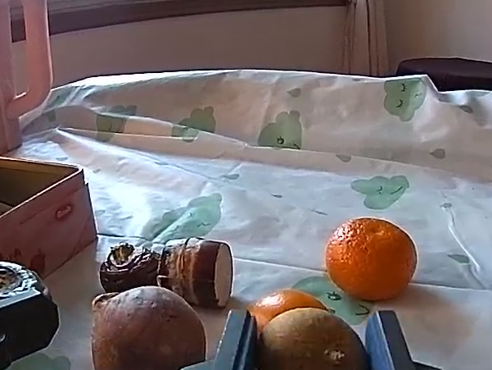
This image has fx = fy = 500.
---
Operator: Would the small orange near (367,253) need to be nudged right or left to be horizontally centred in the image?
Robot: Left
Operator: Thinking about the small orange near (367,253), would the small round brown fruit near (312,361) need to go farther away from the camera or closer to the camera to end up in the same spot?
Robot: Farther
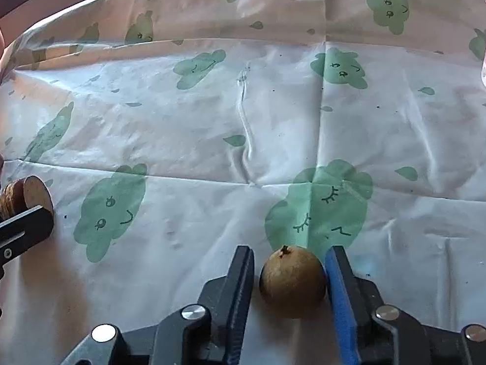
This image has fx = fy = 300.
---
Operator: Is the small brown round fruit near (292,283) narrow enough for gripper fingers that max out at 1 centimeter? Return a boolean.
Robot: False
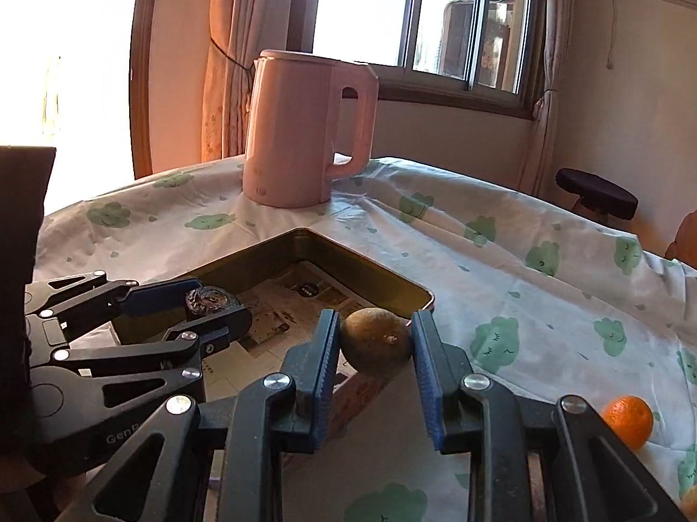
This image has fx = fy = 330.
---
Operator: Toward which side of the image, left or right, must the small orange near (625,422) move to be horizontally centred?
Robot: Left
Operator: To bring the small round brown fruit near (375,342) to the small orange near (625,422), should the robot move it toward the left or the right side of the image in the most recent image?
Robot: Right
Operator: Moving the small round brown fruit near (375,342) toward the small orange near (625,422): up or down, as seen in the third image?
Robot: Down
